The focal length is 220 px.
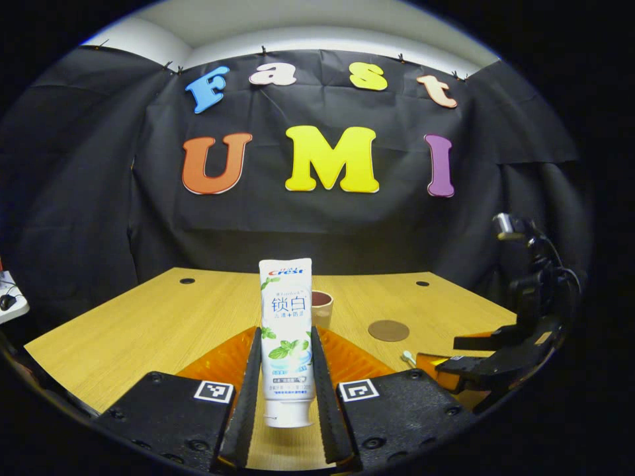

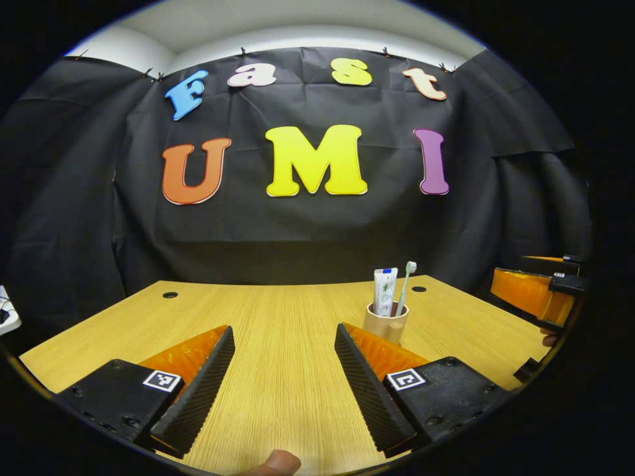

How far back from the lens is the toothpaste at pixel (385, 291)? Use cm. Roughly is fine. 32
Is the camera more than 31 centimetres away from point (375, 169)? yes
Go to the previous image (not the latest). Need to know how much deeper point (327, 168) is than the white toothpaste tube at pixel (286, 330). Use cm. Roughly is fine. 59
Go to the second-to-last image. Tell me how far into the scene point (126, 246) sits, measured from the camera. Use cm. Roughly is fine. 58
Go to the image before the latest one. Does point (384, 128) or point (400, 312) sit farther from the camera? point (384, 128)
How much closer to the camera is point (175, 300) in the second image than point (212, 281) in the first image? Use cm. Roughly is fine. 9
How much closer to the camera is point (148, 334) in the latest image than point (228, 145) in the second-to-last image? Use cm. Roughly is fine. 38
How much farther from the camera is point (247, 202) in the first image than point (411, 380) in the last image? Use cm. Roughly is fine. 62
